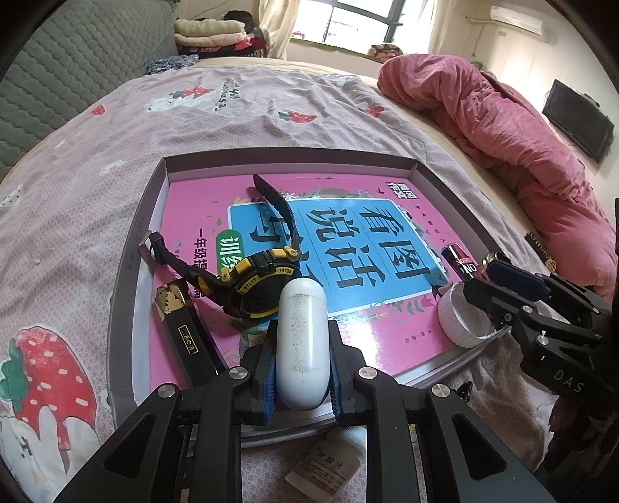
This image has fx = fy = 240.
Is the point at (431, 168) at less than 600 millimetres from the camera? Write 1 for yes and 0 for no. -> 1
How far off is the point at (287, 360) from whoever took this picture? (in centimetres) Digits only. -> 7.8
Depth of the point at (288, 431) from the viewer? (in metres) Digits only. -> 0.083
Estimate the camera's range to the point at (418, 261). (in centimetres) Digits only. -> 18.8
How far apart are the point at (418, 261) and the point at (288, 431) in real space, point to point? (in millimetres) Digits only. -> 165
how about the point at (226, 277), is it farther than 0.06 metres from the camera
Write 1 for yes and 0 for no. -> 1
